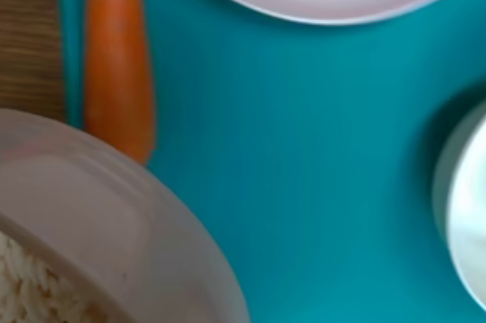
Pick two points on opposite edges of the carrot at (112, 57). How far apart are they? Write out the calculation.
Physical span ≈ 2.5 cm
Edge pixels: (85, 57), (147, 57)
Span in pixels = 147 - 85 = 62 px
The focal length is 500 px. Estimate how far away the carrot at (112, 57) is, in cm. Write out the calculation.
Depth = focal length × physical span / span in pixels = 500 × 2.5 / 62 = 20.2 cm
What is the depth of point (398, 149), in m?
0.242
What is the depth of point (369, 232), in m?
0.253
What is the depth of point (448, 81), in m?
0.234
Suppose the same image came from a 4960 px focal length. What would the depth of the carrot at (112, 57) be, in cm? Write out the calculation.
Depth = focal length × physical span / span in pixels = 4960 × 2.5 / 62 = 200.0 cm
